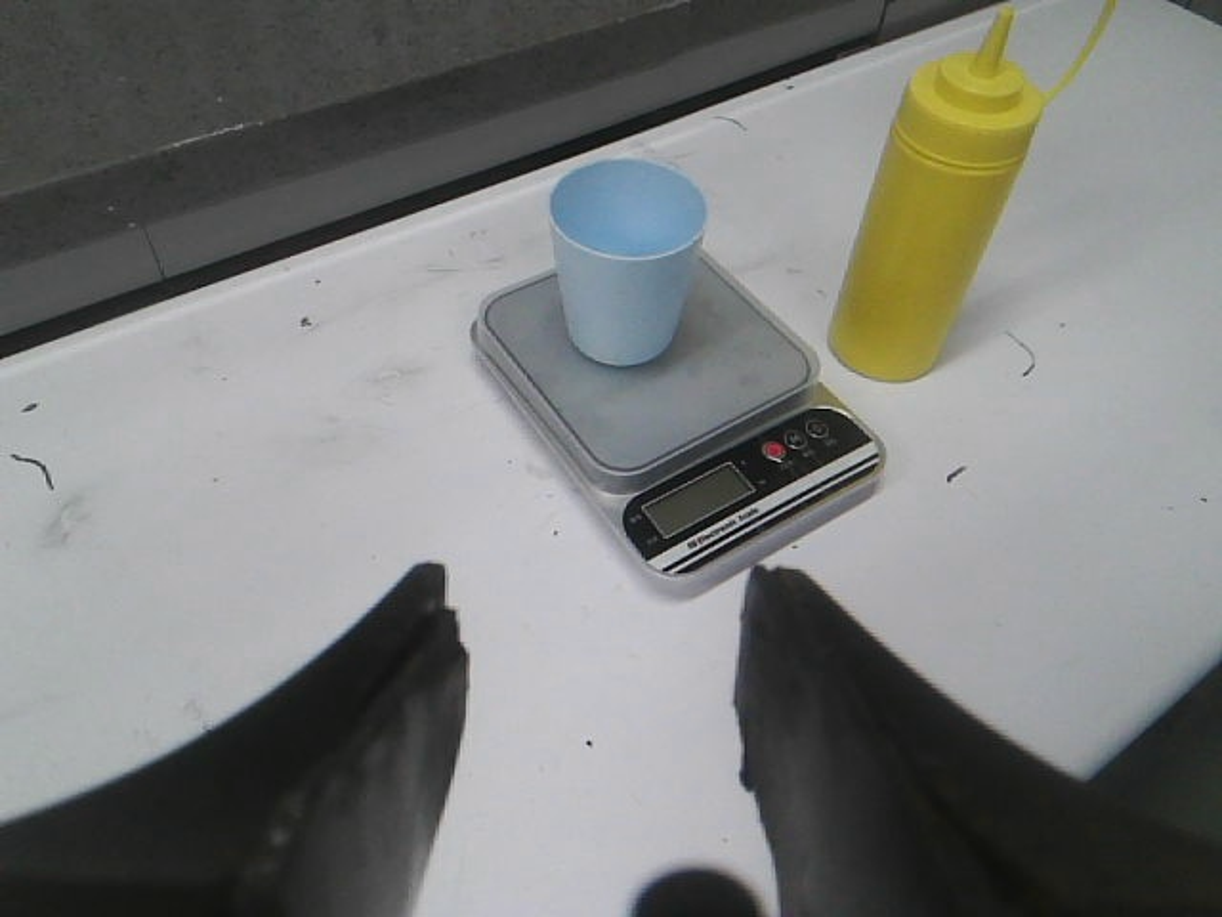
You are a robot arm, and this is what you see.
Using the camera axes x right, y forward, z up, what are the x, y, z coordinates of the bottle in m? (0.157, 0.415, 0.133)
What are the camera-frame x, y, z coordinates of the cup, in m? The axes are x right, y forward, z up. (0.006, 0.464, 0.100)
